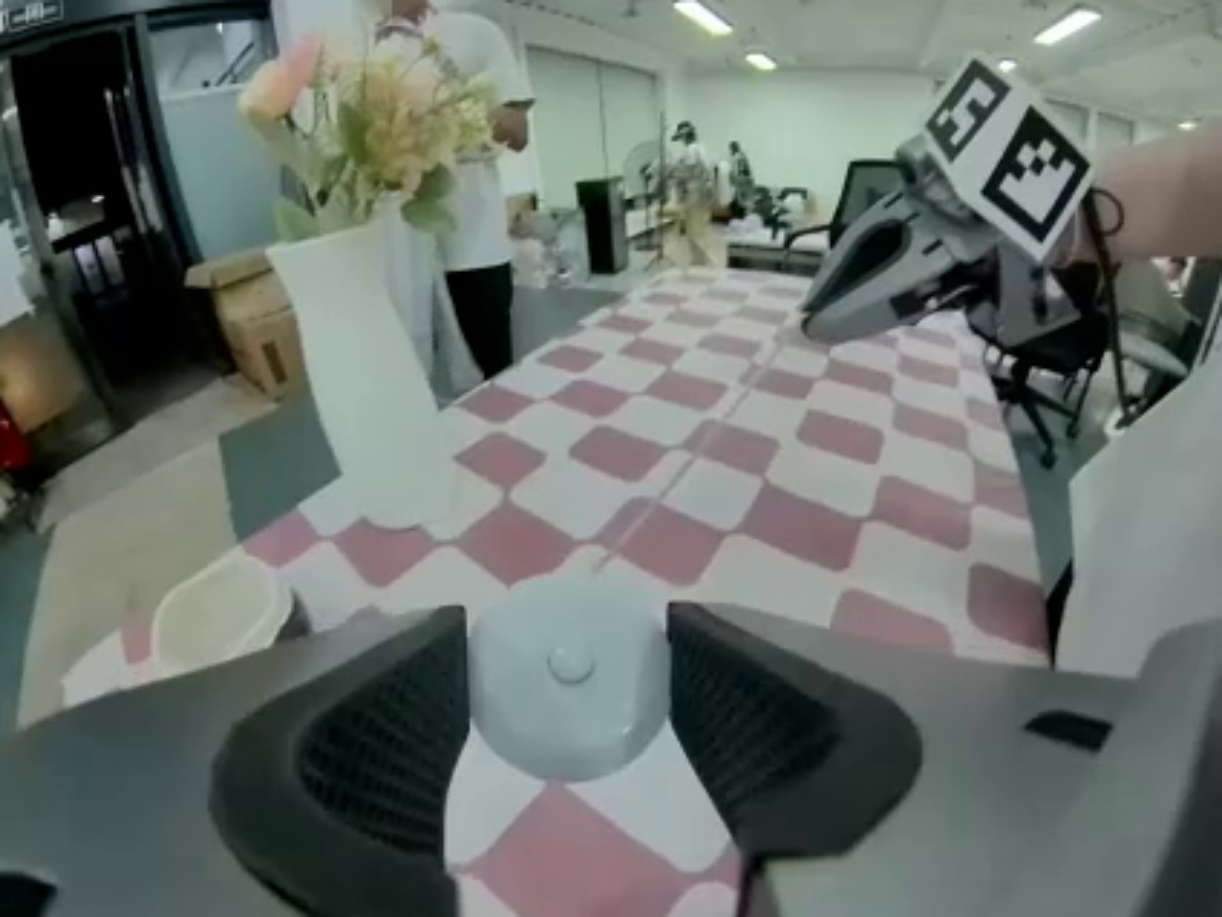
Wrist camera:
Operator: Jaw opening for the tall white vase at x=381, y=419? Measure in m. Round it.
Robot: 0.08 m
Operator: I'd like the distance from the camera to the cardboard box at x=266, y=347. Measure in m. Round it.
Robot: 2.08 m
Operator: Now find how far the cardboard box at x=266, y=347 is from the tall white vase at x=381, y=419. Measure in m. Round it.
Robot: 2.33 m
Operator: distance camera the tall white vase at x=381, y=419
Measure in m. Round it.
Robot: 0.30 m
